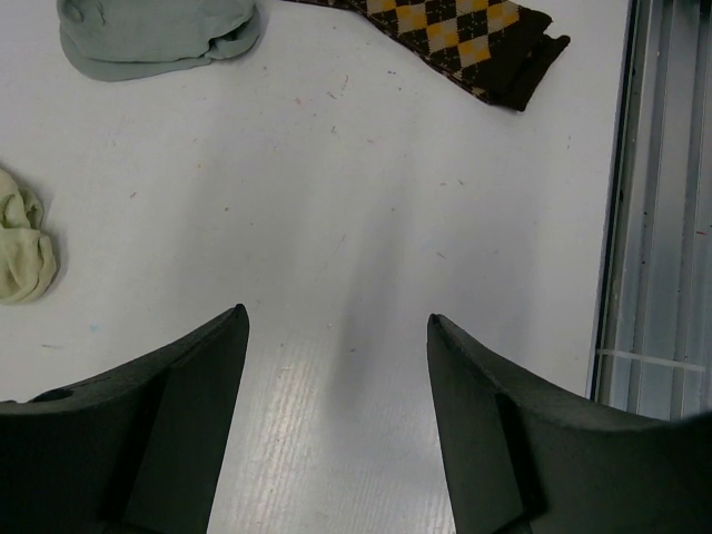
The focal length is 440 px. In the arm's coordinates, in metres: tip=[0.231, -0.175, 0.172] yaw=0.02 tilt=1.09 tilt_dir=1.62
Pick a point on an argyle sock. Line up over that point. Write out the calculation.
Argyle sock: pixel (491, 45)
Spot straight below the gripper: (357, 343)
Offset right in the picture ~ 0.102 m
Offset up in the picture ~ 0.231 m
Picture right, in the arm's axes = (cos(yaw), sin(yaw)) = (cos(0.02), sin(0.02)) = (1.000, 0.020)
Picture up, in the arm's axes = (-sin(yaw), cos(yaw)) = (-0.020, 1.000)
Move = offset right * picture right + offset up * picture up = 0.102 * (1.000, 0.020) + 0.231 * (-0.020, 1.000) = (0.097, 0.233) m
Goal = tip + move = (0.231, -0.175) + (0.097, 0.233) = (0.328, 0.058) m
Length of the move = sqrt(0.097**2 + 0.233**2) = 0.252 m
Lined up already (within 0.02 m)? 0.252 >= 0.02, so no
